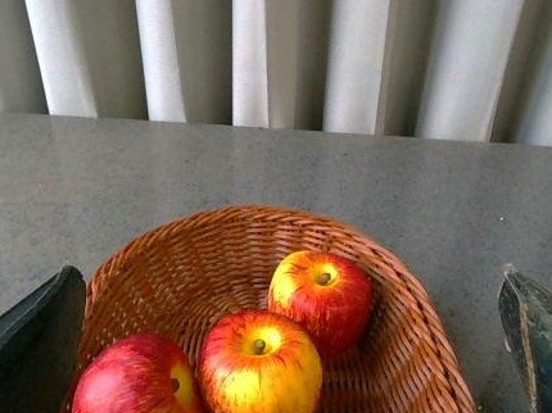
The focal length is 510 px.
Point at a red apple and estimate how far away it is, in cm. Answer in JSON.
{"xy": [136, 404], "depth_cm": 25.1}
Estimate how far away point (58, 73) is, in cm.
70.5
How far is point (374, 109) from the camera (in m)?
0.677
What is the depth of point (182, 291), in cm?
41.0
